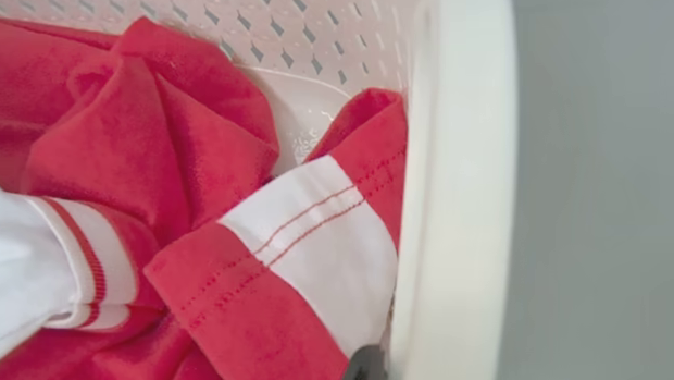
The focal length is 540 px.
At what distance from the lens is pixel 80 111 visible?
0.537 feet

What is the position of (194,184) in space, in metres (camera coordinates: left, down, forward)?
(0.043, -0.001, 0.174)

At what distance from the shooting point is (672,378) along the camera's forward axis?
7.67 inches

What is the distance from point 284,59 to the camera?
0.621ft

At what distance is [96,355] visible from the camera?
0.148 m

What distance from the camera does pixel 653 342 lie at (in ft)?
0.649

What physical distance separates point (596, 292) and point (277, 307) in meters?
0.136

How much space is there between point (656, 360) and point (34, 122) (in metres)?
0.240

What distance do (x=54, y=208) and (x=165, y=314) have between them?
39mm

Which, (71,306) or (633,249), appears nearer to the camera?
(71,306)

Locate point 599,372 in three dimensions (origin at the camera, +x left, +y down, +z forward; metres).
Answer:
(-0.106, 0.073, 0.202)

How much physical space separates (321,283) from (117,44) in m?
0.100

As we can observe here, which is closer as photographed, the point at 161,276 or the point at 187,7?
the point at 161,276

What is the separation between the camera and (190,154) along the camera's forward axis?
0.174 meters

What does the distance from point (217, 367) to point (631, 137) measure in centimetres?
17.5

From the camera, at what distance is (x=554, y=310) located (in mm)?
206

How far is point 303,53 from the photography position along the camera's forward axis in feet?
0.603

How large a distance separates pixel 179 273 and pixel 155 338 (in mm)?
30

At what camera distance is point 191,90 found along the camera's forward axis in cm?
18.1

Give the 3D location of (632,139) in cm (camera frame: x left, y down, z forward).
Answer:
(-11.6, -2.0, 20.6)
